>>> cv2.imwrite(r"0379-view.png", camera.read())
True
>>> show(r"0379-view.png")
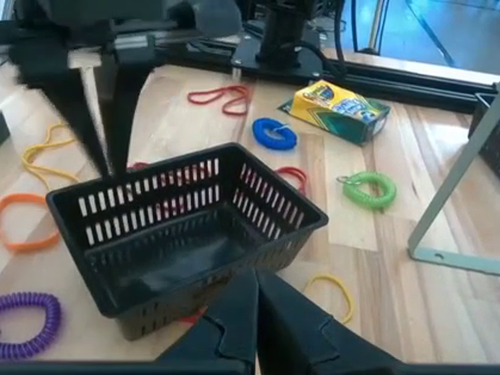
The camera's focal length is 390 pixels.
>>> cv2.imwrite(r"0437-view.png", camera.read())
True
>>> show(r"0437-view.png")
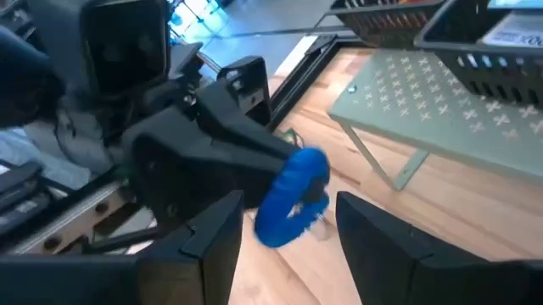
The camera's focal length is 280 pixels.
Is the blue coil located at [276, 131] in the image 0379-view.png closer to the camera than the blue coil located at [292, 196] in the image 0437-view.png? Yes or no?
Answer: No
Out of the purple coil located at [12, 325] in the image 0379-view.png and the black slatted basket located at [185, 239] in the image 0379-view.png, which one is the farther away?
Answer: black slatted basket
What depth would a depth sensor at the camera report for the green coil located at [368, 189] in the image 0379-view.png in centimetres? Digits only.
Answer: 38.2
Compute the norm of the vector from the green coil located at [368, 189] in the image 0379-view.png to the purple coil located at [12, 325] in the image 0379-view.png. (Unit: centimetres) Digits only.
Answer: 32.5
